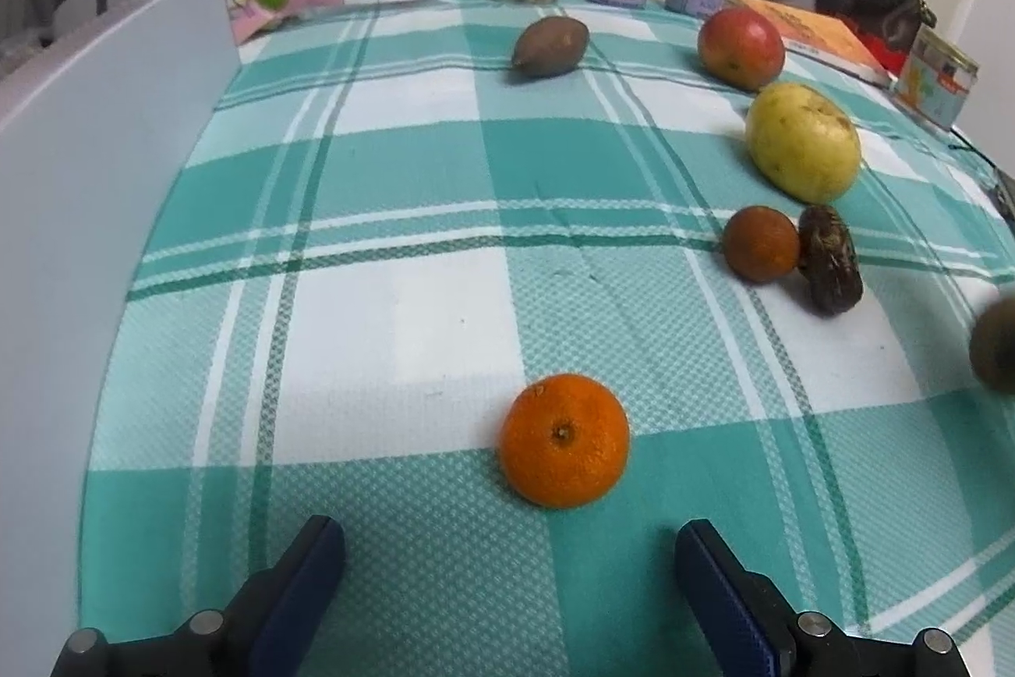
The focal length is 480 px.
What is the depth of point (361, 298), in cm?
15.6
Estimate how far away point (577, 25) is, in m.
0.240
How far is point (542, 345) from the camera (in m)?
0.148
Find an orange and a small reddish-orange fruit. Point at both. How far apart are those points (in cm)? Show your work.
Orange: at (567, 429), depth ≈ 11.0 cm
Small reddish-orange fruit: at (762, 239), depth ≈ 15.2 cm
Offset across the image ≈ 10.2 cm
Depth offset = 15.2 - 11.0 = 4.2 cm
Straight-line distance = √(offset across the image² + depth offset²) = √(10.2² + 4.2²) = 11.0 cm
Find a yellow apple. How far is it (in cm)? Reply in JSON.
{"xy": [801, 140], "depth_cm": 17.5}
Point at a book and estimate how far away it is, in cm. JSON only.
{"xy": [814, 34], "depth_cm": 37.4}
